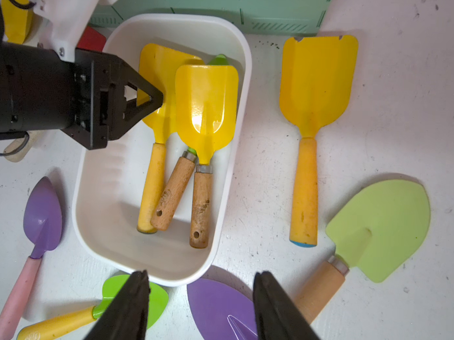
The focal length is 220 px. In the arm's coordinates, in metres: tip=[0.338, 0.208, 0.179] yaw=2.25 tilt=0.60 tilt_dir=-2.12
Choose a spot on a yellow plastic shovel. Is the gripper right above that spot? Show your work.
Yellow plastic shovel: pixel (319, 59)
Going straight down, the gripper lands at: (239, 220)
Error right in the picture: about 0.090 m
Error up in the picture: about 0.167 m
Picture right, in the arm's axes = (cos(yaw), sin(yaw)) = (cos(2.25), sin(2.25)) = (-0.628, 0.778)
Picture up, in the arm's axes = (-sin(yaw), cos(yaw)) = (-0.778, -0.628)
Move = error right * picture right + error up * picture up = 0.090 * (-0.628, 0.778) + 0.167 * (-0.778, -0.628) = (-0.186, -0.035) m
Target = tip + move = (0.338, 0.208) + (-0.186, -0.035) = (0.152, 0.173) m
Length of the move = sqrt((-0.186)^2 + (-0.035)^2) = 0.189 m
Lined up (within 0.02 m)? 0.189 >= 0.02, so no
